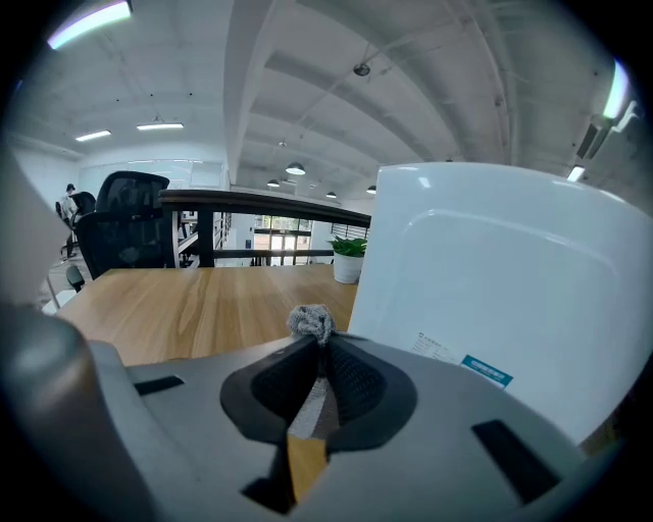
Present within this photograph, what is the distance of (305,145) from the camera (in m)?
4.09

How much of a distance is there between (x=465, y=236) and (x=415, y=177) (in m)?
0.06

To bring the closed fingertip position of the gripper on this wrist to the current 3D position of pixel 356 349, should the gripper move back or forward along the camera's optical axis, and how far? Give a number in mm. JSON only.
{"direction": "back", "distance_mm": 28}

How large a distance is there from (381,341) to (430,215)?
132mm

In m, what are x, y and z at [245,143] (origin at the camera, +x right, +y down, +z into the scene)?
(-2.484, -3.582, 3.758)

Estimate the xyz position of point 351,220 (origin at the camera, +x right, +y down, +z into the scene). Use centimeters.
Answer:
(14.4, -22.1, 85.5)

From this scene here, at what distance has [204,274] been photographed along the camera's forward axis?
0.41m

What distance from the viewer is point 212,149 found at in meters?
3.33

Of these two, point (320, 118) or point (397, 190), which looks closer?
point (397, 190)

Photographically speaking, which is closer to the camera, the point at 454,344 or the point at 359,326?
the point at 454,344

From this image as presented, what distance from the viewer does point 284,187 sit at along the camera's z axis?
19.513 feet

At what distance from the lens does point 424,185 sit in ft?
0.36

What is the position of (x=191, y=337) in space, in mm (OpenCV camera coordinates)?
(-218, 127, 185)

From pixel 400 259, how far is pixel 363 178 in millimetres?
6695

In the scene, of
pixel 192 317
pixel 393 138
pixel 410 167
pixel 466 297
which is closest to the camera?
pixel 466 297

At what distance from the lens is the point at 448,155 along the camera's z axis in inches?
129.95

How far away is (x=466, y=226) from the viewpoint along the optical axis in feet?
0.29

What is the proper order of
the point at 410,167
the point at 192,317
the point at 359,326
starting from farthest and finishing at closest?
1. the point at 192,317
2. the point at 359,326
3. the point at 410,167

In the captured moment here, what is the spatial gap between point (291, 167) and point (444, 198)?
15.544 ft

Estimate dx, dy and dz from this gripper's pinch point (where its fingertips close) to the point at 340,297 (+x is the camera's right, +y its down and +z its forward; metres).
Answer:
(0.045, 0.050, 0.306)

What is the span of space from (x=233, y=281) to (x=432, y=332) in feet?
1.51

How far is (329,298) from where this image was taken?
398 millimetres

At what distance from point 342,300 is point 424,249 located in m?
0.31

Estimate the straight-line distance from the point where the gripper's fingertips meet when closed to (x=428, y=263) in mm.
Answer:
103

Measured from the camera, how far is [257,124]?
3106mm

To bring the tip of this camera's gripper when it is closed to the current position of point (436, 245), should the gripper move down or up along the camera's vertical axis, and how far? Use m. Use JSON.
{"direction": "up", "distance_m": 0.064}

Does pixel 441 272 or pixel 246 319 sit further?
pixel 246 319
